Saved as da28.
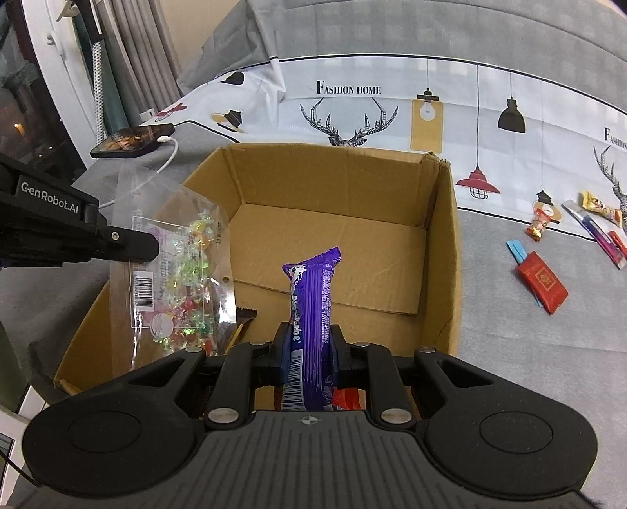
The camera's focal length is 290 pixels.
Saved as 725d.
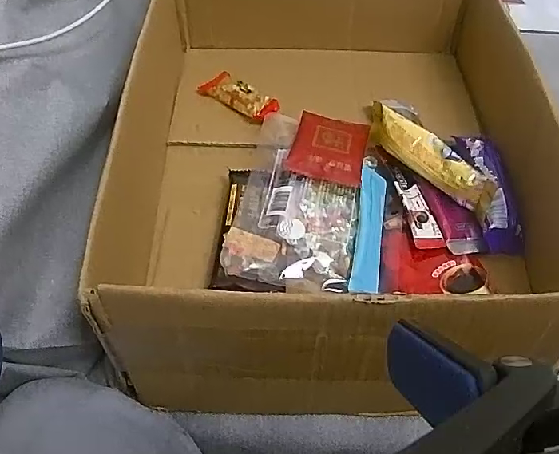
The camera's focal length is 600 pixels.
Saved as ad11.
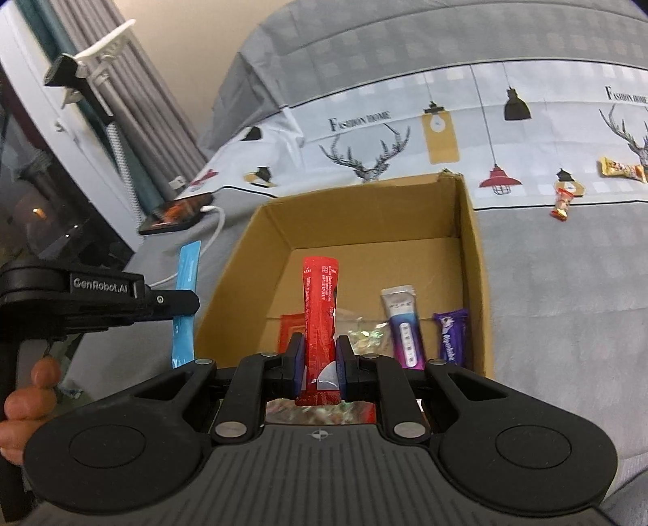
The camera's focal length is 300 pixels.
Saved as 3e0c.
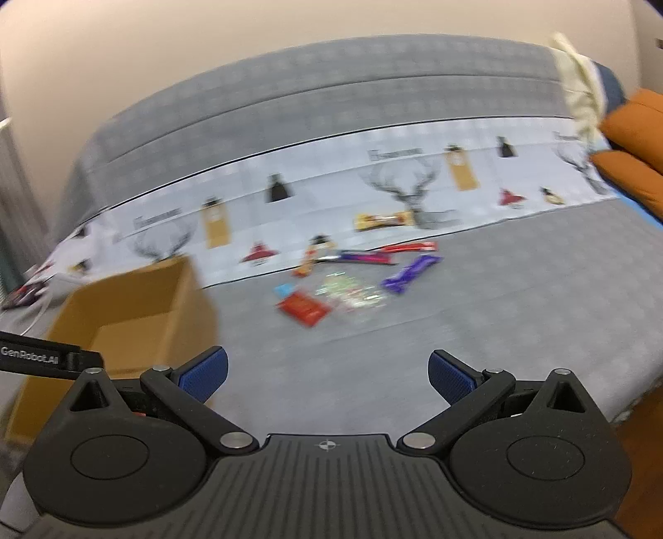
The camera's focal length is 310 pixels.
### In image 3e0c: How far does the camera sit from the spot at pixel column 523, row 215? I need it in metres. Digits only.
0.607

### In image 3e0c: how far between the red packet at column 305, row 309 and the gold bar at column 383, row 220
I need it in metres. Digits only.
0.286

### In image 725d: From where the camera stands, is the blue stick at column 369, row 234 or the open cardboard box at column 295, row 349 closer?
open cardboard box

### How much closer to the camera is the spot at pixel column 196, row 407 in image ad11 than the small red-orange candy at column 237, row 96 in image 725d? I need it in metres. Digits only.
0.415

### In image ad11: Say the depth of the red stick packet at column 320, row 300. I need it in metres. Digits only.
0.133

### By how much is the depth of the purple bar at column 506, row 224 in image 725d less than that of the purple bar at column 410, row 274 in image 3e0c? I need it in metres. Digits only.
0.117

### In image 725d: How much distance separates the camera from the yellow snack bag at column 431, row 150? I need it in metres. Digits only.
0.420

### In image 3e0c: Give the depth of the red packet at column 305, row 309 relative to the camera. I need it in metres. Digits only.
0.495

